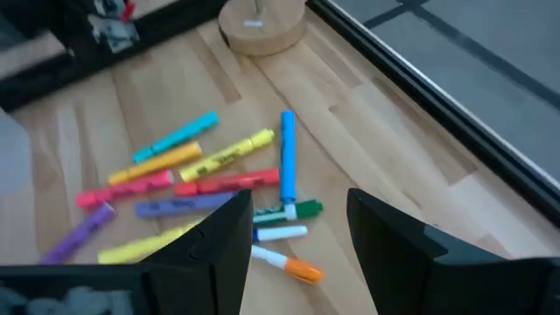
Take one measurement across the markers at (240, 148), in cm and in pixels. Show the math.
Real size ≈ 12.1 cm
Endpoints: (181, 178), (273, 132)
Size in the image = sqrt((273 - 181)^2 + (178 - 132)^2) = 103 px
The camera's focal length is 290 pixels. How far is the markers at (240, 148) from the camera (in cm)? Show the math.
Depth = focal length * real size / size in the image = 290 * 12.1 / 103 = 34.1 cm
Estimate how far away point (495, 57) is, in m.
1.599
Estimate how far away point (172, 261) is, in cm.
5.7
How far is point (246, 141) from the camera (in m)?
0.348
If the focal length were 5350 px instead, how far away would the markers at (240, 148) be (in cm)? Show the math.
Depth = focal length * real size / size in the image = 5350 * 12.1 / 103 = 628.5 cm
